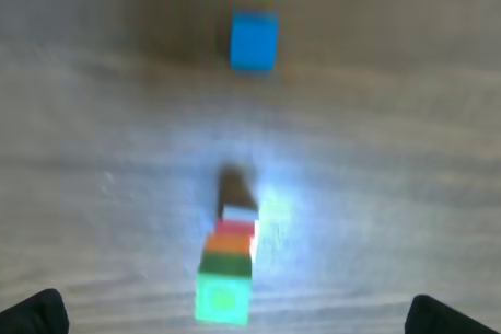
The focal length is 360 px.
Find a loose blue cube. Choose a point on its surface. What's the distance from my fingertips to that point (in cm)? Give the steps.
Where the fingertips would meet: pixel (234, 311), depth ≈ 9.9 cm
Loose blue cube: pixel (253, 41), depth ≈ 20.9 cm
Ahead = object depth - fingertip depth = 20.9 - 9.9 = 11.0 cm
Right of the fingertips ≈ 1.1 cm
Down from the fingertips ≈ -12.4 cm
Distance = √(ahead² + right² + down²) = √(11.0² + 1.1² + (-12.4)²) = 16.6 cm
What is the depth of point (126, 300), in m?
0.29
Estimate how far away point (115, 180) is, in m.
0.26
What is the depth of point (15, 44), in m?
0.24
